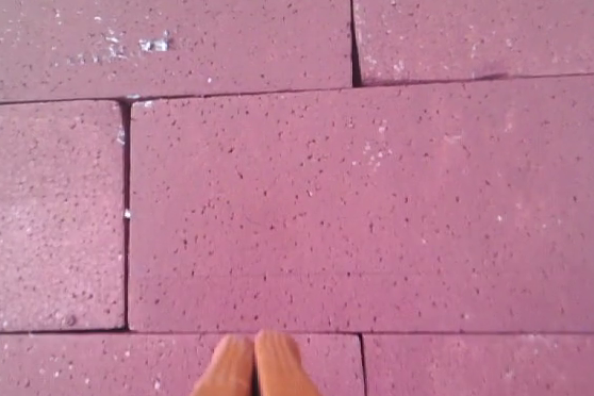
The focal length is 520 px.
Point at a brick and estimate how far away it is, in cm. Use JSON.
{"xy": [367, 208], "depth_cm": 25.2}
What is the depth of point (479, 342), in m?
0.238
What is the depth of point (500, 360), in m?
0.237
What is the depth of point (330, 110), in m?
0.259
